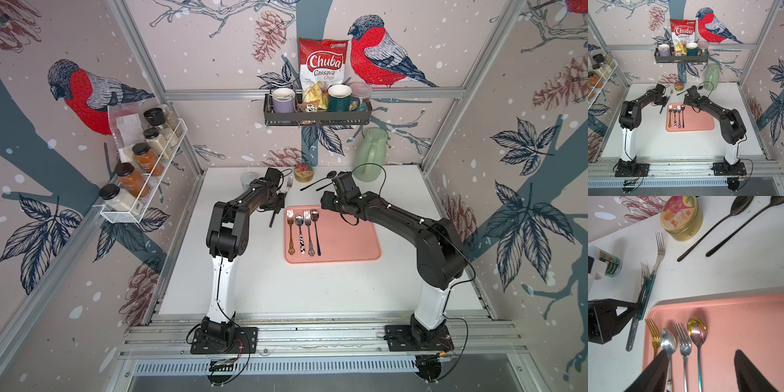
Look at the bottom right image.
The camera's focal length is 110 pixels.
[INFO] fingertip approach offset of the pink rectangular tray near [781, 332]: 0.069m.
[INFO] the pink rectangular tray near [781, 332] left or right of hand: Right.
